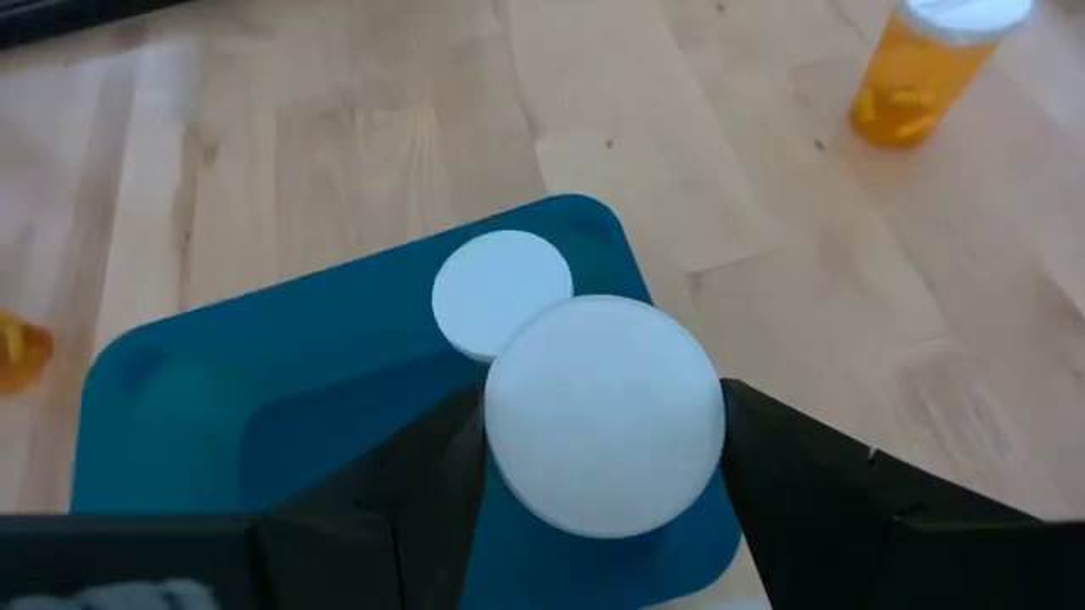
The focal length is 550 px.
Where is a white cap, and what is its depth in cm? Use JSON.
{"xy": [604, 395], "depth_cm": 10.0}
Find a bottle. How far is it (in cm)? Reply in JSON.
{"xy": [943, 34], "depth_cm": 20.4}
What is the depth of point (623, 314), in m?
0.106
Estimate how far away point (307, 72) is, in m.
0.335
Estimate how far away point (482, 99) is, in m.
0.307
